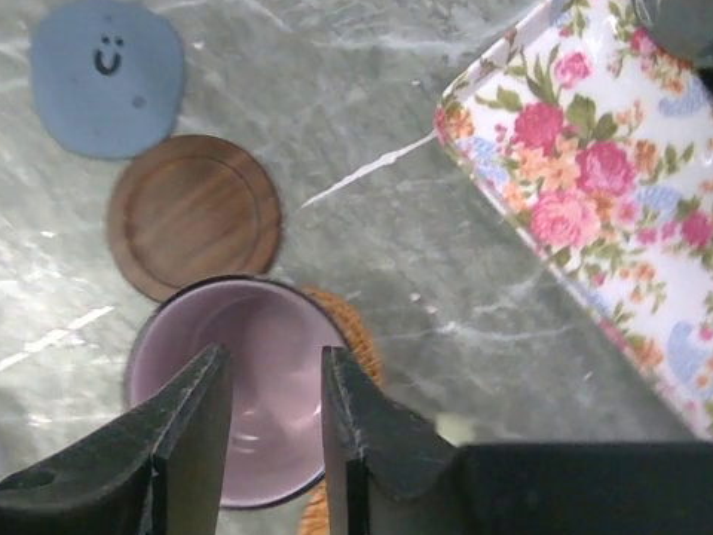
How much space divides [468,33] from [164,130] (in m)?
0.167

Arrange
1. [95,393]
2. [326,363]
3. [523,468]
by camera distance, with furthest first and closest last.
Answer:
[95,393] > [326,363] > [523,468]

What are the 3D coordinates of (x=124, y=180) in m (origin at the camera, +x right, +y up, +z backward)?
(-0.121, 0.045, -0.325)

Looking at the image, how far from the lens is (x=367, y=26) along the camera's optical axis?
340mm

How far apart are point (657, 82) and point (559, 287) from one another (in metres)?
0.116

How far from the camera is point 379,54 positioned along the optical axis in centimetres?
34.0

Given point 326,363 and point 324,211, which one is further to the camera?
point 324,211

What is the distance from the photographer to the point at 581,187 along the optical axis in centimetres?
34.1

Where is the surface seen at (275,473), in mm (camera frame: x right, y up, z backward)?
(-33, -84, -260)

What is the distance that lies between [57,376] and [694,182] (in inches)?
13.58

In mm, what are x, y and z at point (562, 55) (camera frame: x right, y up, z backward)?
(105, 109, -342)

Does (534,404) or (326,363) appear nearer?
(326,363)

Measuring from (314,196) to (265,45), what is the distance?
0.084m

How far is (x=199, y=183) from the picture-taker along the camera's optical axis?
0.327m

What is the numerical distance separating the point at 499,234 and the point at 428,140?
61 mm

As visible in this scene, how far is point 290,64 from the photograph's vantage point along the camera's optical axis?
33.8 cm

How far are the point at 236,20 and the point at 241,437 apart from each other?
216mm

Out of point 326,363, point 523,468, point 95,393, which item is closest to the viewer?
point 523,468

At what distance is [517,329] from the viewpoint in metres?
0.340

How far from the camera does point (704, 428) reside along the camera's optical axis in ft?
1.119

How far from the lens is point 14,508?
41mm

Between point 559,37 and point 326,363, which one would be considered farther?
point 559,37

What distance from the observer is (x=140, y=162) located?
0.326 m
